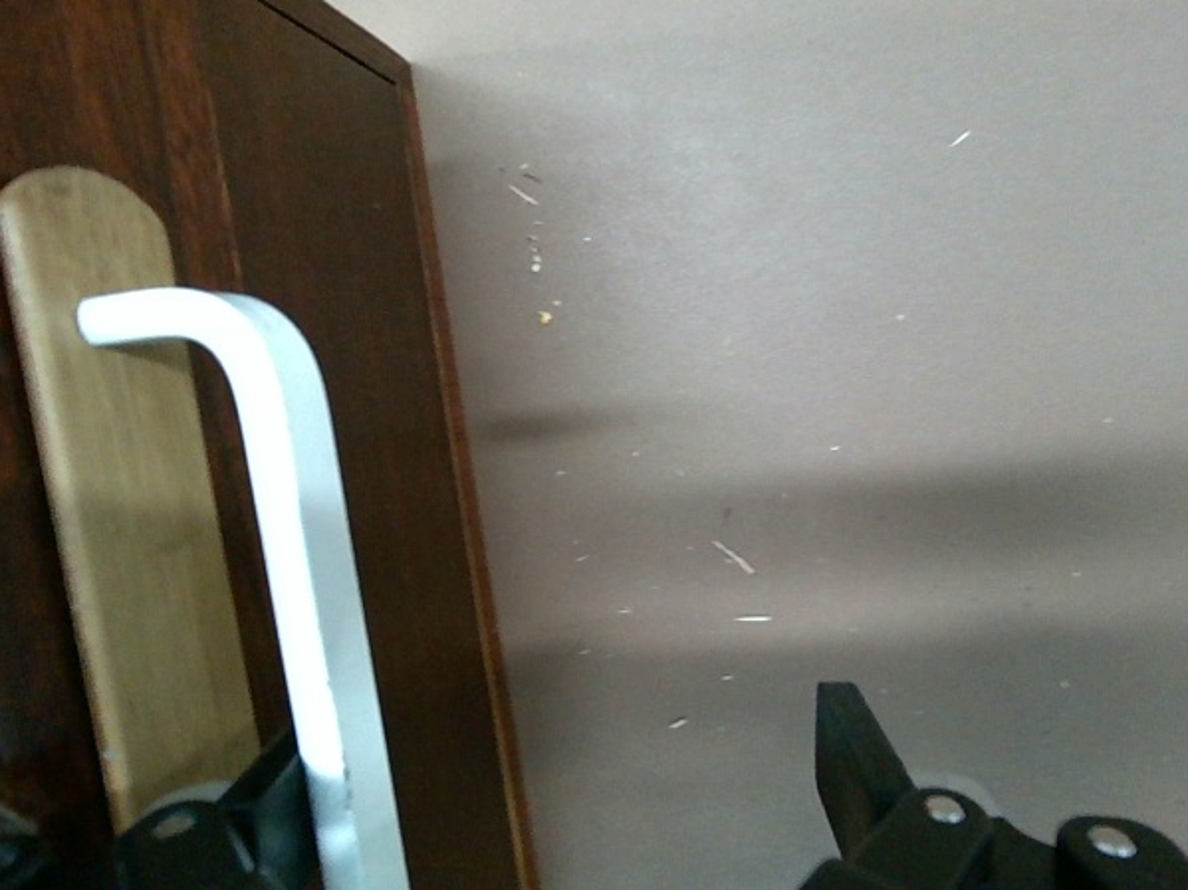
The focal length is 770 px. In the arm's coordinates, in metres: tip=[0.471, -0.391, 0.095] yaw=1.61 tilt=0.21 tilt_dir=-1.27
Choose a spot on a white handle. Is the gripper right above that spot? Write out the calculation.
White handle: pixel (298, 593)
Going straight down, the gripper lands at: (670, 562)
Gap right in the picture: about -0.032 m
Gap up in the picture: about 0.043 m, after correcting for the viewing angle (in raw pixels, the point is below the landing spot)
Picture right, in the arm's axes = (cos(yaw), sin(yaw)) = (cos(1.61), sin(1.61)) = (-0.039, 0.999)
Picture up, in the arm's axes = (-sin(yaw), cos(yaw)) = (-0.999, -0.039)
Move = gap right * picture right + gap up * picture up = -0.032 * (-0.039, 0.999) + 0.043 * (-0.999, -0.039) = (-0.042, -0.034) m
Target = tip + move = (0.471, -0.391) + (-0.042, -0.034) = (0.429, -0.425) m
Length of the move = sqrt((-0.042)^2 + (-0.034)^2) = 0.054 m
Lined up (within 0.02 m)? 0.054 >= 0.02, so no
